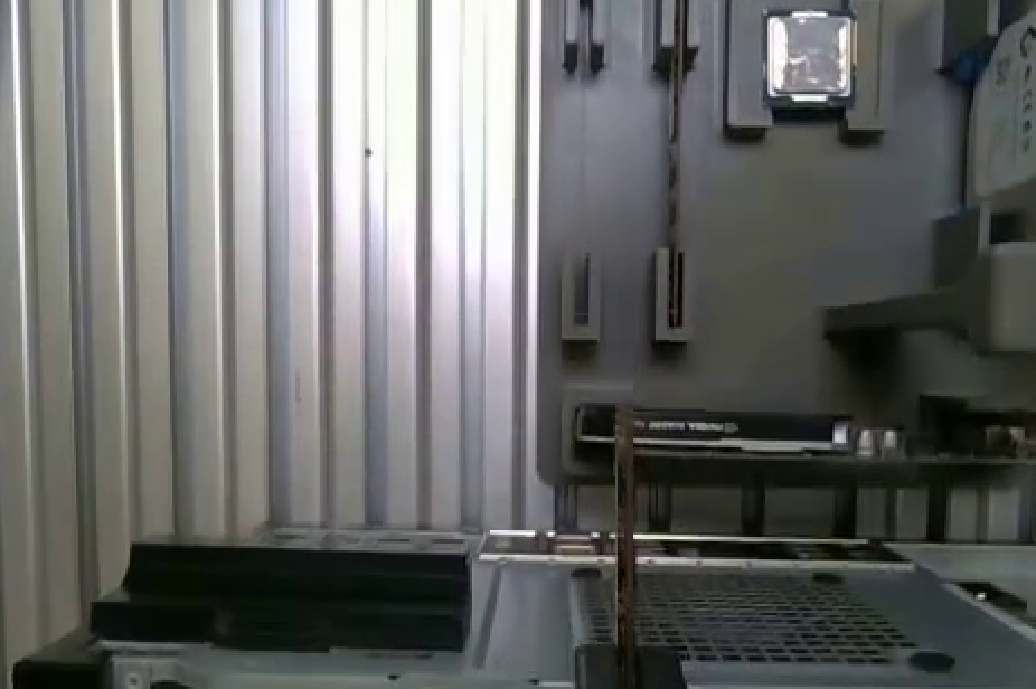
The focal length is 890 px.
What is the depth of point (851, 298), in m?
0.356
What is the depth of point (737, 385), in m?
0.357
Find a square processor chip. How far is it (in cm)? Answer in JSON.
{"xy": [808, 43], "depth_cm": 33.6}
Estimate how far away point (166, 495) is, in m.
0.363
